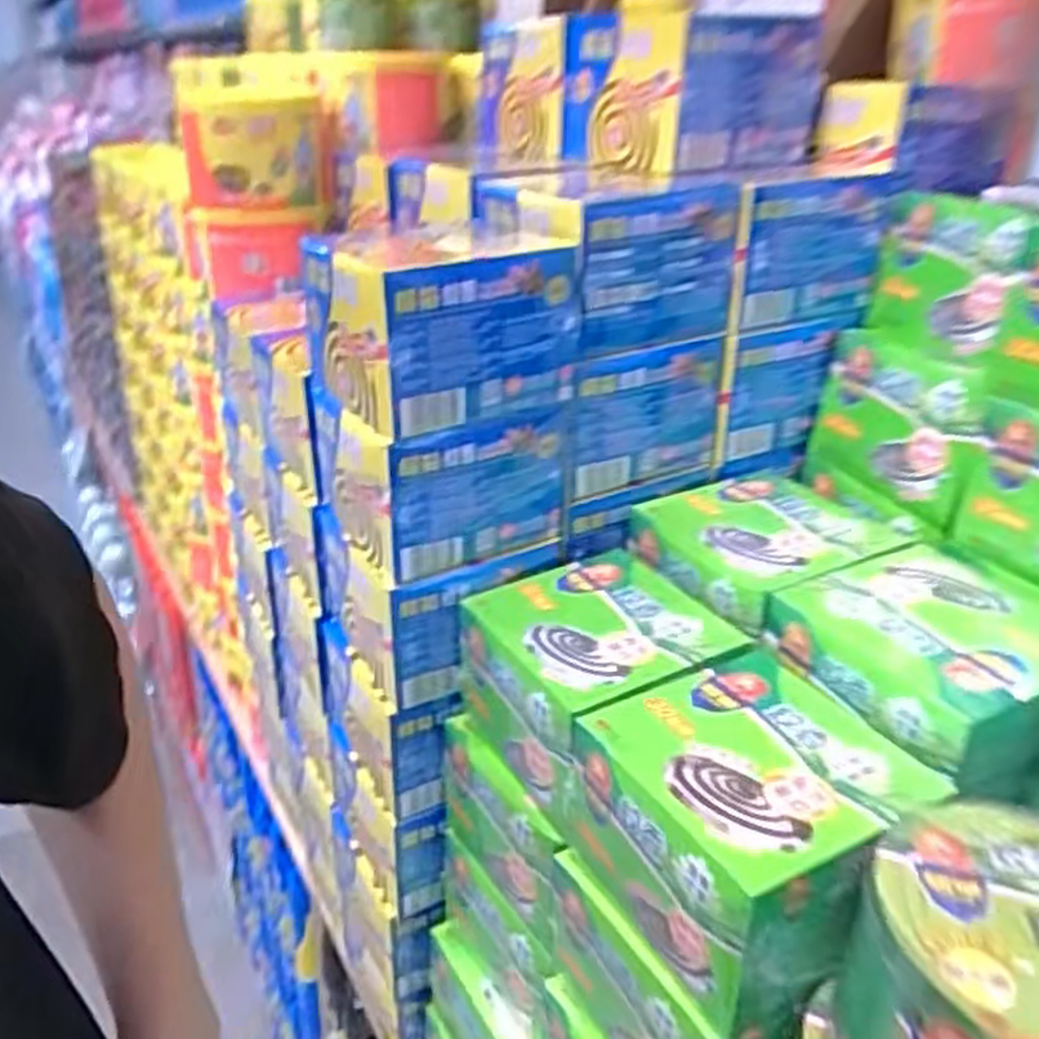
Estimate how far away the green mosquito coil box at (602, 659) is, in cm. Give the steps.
Opposite edges: (486, 739), (664, 578)
Real size ~ 16.0 cm
Size in pixels = sqrt((664 - 486)**2 + (739 - 578)**2) = 240 px
Focal length ~ 900 px
Depth = focal length * real size / size in pixels = 900 * 16.0 / 240 = 60.0 cm
